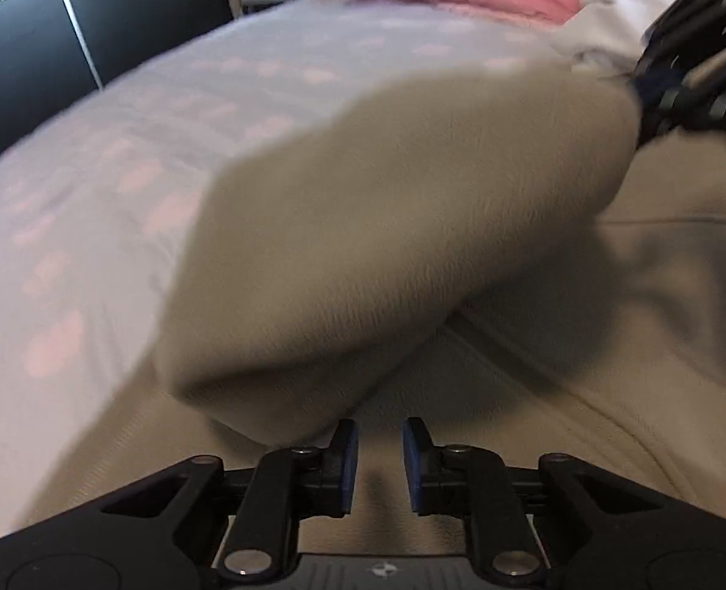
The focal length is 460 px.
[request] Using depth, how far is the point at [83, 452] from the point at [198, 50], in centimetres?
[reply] approx 116.7 centimetres
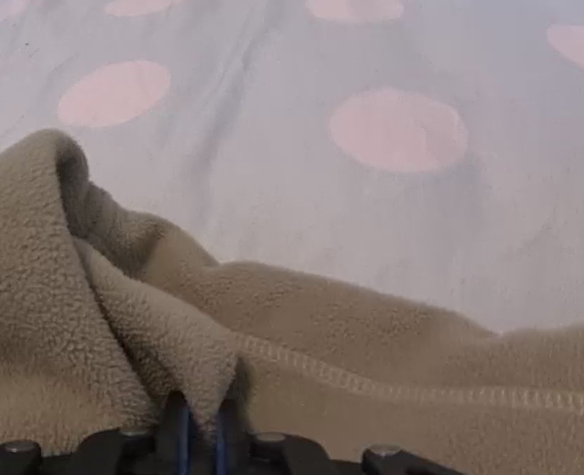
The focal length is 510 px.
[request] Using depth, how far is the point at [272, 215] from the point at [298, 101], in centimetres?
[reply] approx 8.5 centimetres
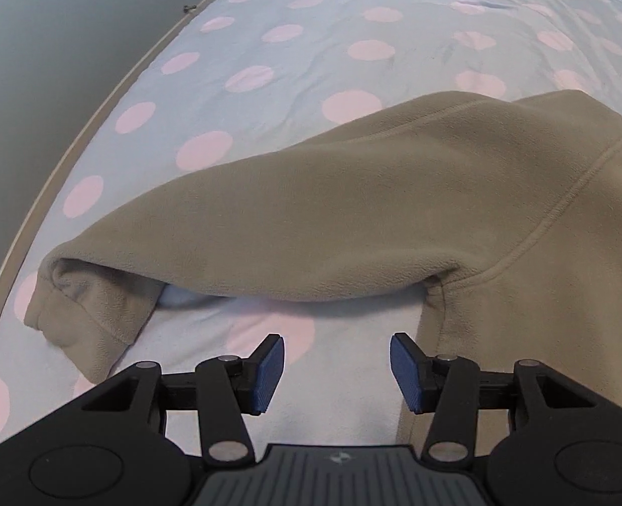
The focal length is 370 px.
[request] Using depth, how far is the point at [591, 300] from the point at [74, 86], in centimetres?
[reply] approx 162.8 centimetres
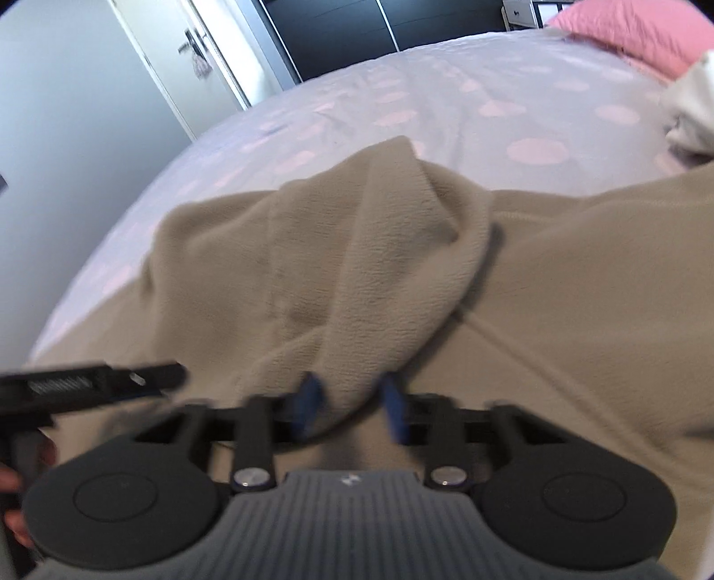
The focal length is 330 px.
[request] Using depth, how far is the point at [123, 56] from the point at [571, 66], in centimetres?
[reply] approx 266.7 centimetres
